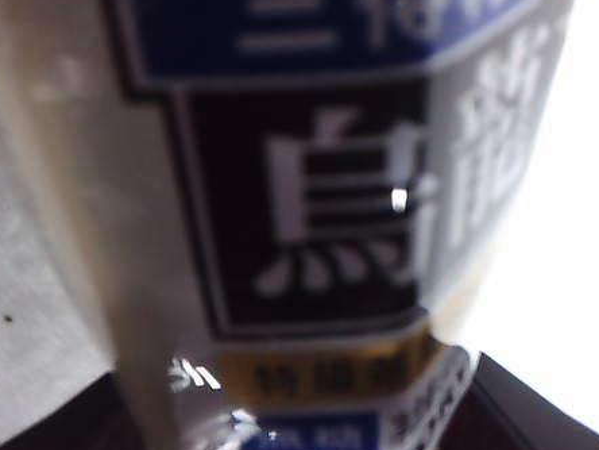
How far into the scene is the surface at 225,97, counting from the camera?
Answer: Around 49 mm
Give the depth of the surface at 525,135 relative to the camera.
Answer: Around 245 mm
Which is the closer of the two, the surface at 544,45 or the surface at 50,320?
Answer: The surface at 544,45
